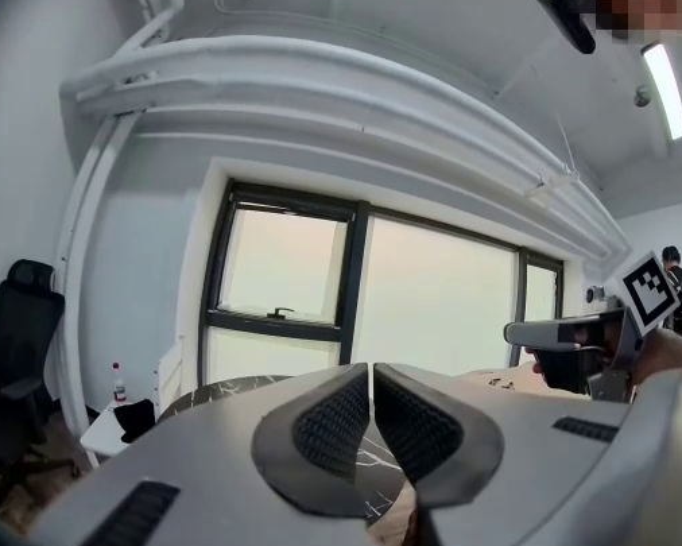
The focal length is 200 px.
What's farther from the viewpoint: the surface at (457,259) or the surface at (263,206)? The surface at (457,259).
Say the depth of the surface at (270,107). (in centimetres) Approx. 80 cm.
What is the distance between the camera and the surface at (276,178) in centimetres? Approx. 119 cm.
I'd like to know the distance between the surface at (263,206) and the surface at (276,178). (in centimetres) Approx. 21 cm.
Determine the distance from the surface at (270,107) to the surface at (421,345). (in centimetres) Approx. 175 cm.
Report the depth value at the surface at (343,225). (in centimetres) Approx. 141 cm.
